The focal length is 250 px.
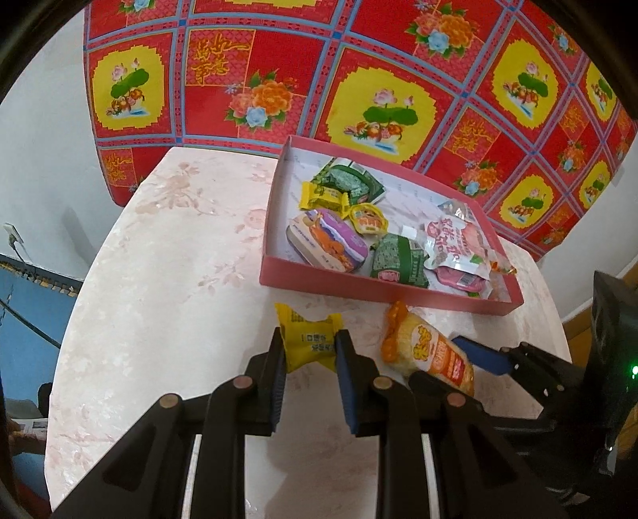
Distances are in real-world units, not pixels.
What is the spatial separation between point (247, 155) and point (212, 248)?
138 mm

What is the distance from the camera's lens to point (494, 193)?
0.908 feet

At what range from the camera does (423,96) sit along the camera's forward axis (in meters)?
0.19

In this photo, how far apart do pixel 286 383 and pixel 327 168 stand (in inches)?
7.83

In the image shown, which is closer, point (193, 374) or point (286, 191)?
point (193, 374)

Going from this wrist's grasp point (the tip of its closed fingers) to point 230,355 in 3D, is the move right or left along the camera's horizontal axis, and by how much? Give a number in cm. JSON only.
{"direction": "left", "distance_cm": 4.6}

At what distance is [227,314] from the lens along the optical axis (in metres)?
0.15

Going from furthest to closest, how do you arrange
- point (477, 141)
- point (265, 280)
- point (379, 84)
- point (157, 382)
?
point (477, 141) → point (379, 84) → point (265, 280) → point (157, 382)

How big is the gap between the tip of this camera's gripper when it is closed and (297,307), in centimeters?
3.7

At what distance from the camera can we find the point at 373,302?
18.2 centimetres

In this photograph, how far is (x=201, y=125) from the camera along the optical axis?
219 millimetres

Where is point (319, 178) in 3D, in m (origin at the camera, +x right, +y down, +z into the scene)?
(0.010, -0.091, 0.224)

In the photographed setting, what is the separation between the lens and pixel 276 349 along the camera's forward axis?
0.10 m

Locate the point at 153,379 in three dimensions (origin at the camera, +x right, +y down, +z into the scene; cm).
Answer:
(-9.0, 6.2, 11.1)

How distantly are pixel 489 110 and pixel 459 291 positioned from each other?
21.9cm

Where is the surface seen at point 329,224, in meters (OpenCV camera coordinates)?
(0.016, -0.037, 0.190)

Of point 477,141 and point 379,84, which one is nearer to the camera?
point 379,84

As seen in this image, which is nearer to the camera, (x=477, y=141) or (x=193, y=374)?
(x=193, y=374)

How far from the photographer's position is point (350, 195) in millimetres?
221

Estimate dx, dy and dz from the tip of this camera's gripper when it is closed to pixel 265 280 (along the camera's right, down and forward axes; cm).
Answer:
(-2.9, -2.9, 3.0)

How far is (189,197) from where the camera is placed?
192 mm

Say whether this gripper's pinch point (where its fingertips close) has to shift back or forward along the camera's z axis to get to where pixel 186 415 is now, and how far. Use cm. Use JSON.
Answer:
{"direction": "back", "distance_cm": 6.5}

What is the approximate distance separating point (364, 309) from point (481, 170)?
10.48 inches

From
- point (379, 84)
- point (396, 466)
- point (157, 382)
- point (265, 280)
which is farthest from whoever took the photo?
point (379, 84)

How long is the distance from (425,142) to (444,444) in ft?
0.95

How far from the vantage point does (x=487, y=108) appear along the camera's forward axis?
176 mm

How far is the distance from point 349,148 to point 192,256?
0.20 m
